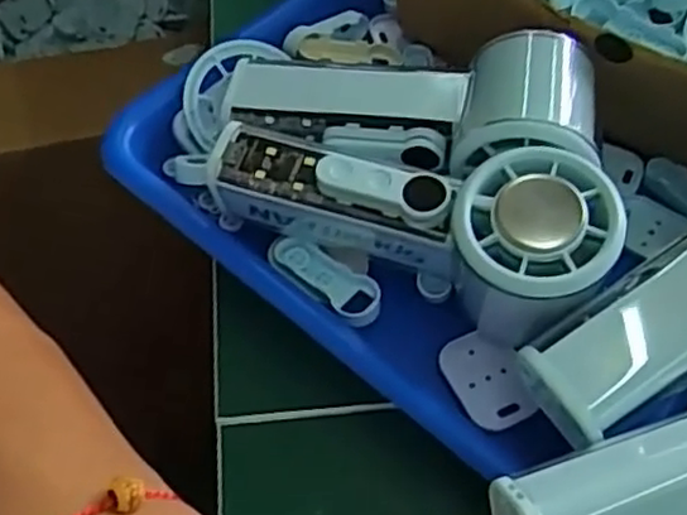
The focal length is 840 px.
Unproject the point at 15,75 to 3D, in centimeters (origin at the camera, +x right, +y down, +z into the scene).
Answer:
(-28.6, -15.9, 74.7)

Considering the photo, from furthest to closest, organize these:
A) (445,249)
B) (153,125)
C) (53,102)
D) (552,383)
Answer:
1. (53,102)
2. (153,125)
3. (445,249)
4. (552,383)

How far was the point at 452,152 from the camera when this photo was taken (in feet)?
1.069

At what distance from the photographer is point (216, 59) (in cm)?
37.8

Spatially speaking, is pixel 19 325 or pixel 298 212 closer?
pixel 19 325

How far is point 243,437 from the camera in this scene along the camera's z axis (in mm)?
317

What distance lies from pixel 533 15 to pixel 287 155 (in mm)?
116

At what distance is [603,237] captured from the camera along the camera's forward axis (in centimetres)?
27.9

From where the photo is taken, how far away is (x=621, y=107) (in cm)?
35.1

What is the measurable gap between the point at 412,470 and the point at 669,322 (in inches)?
4.24

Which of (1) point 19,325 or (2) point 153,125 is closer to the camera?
(1) point 19,325

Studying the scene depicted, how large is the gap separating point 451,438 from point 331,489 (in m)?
0.057

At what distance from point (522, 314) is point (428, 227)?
53mm

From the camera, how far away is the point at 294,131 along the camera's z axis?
351 mm

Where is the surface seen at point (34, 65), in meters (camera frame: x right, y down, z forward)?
(-0.272, -0.170, 0.753)

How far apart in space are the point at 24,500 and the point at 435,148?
7.66 inches

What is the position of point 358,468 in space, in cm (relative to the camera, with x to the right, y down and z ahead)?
(0.5, 7.9, 31.6)

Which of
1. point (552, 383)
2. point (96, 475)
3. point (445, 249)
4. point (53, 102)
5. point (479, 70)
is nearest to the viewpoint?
point (96, 475)

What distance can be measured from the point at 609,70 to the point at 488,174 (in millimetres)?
81

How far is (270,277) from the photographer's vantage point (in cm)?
32.1

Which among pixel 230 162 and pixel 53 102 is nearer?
pixel 230 162

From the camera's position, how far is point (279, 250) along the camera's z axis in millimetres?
346

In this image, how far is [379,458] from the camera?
316mm
